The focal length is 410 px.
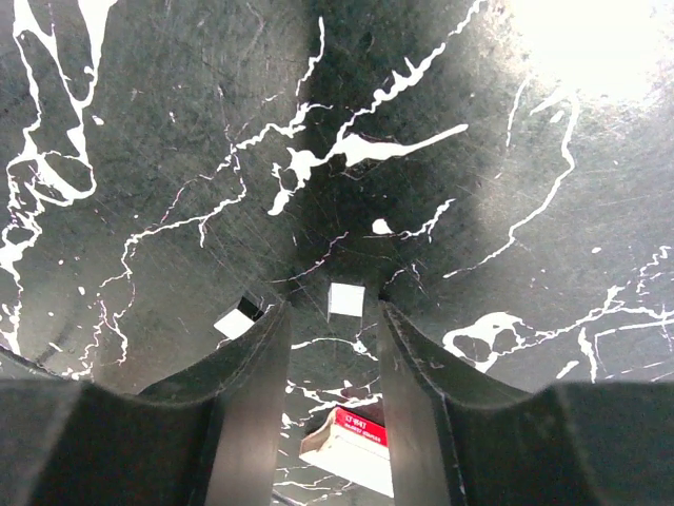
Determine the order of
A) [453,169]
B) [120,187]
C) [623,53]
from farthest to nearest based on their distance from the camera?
[120,187] → [453,169] → [623,53]

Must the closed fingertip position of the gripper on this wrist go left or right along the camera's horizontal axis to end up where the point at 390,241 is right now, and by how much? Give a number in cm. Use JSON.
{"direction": "right", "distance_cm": 1.8}

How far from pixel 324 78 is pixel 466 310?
89 millimetres

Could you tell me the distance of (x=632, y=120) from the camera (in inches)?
3.89

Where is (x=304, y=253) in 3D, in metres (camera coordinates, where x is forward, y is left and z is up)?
(0.142, 0.011, 0.001)

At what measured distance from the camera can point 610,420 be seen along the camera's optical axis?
0.032 meters

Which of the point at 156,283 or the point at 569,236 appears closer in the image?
the point at 569,236

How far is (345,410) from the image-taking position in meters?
0.194

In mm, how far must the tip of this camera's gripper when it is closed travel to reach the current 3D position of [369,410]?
68

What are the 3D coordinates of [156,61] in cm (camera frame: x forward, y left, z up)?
(11.1, 4.9, 5.3)

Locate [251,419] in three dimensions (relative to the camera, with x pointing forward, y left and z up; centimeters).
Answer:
(8.0, 1.7, -3.2)

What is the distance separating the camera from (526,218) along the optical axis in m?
0.119

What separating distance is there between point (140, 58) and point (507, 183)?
106mm

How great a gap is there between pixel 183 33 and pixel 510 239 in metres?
0.107

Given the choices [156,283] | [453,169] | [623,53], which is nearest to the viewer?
[623,53]

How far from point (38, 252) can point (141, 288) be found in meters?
0.044

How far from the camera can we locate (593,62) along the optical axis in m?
0.093

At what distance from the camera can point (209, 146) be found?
0.404 feet

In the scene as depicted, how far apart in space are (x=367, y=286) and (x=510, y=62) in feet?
0.263

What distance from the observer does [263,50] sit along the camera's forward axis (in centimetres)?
10.4

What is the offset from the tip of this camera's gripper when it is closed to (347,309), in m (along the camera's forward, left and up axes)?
(0.005, -0.005, 0.000)

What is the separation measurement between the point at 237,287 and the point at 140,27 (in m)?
0.088

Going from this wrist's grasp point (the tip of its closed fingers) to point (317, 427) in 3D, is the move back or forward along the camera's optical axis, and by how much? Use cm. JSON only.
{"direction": "forward", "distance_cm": 5.8}

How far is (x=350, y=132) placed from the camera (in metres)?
0.113

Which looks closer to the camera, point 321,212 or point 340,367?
point 321,212

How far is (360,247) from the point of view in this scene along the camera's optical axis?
13.6 cm

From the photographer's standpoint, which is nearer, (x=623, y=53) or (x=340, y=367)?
(x=623, y=53)
